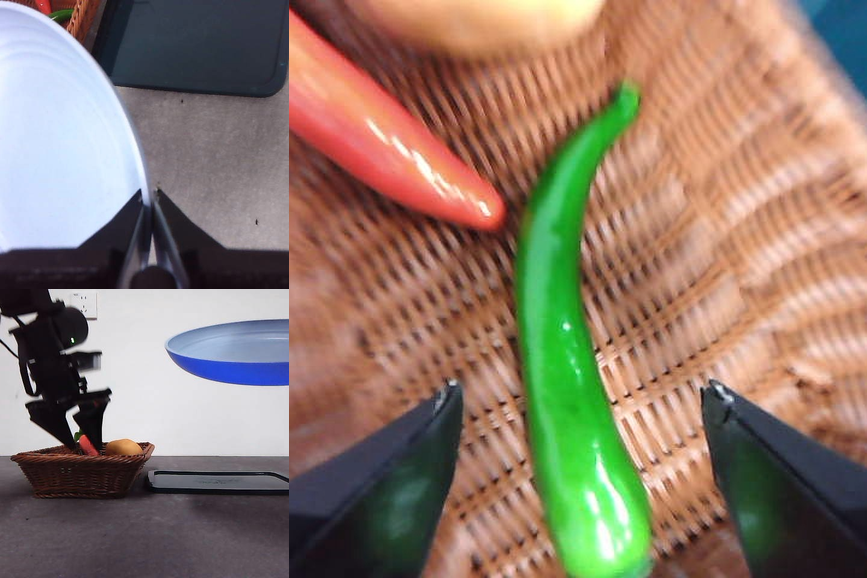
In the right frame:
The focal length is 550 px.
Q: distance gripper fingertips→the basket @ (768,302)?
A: 9.8 cm.
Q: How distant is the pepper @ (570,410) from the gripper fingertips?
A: 4.0 cm.
